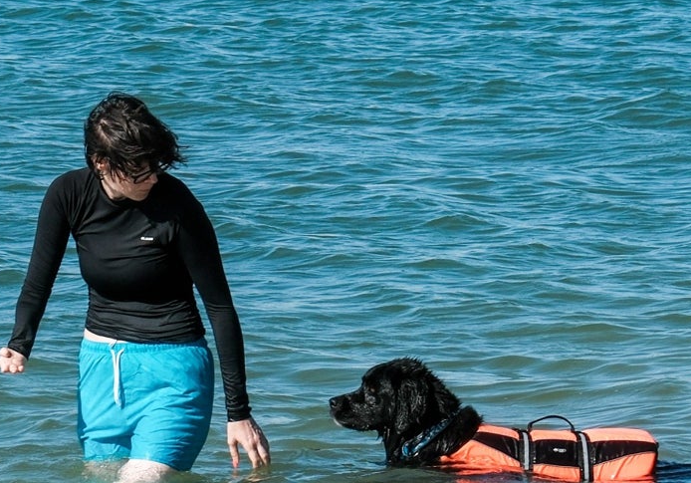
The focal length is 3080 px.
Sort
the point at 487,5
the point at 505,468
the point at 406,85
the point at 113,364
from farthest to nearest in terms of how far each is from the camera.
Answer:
the point at 487,5 → the point at 406,85 → the point at 505,468 → the point at 113,364

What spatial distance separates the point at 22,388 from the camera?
16891mm

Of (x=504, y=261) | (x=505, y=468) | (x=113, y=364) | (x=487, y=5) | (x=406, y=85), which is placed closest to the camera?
(x=113, y=364)

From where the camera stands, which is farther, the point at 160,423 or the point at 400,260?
the point at 400,260

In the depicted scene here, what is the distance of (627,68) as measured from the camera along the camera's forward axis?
32.2m

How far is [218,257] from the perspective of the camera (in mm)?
11575

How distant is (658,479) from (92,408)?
2936mm

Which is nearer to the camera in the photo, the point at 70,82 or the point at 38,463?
the point at 38,463

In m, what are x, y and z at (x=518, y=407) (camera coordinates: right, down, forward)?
(0.93, 0.89, 16.49)

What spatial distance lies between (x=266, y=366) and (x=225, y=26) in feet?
62.4

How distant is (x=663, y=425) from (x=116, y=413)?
15.1 ft

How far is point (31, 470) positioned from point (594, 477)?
269 centimetres

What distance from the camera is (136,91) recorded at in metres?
31.6

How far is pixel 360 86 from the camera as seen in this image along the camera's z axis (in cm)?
3128

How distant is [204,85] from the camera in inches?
1243

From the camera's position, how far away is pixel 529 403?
1661cm

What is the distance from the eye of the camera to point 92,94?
103 feet

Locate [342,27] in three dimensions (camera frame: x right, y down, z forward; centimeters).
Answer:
(-4, -250, 3594)

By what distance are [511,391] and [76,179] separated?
5932 millimetres

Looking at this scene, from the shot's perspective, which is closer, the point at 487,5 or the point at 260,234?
the point at 260,234

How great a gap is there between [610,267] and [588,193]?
3454mm

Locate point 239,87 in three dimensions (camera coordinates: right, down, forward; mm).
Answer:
(-1082, -1575, 31406)

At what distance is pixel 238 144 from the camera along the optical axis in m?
27.8
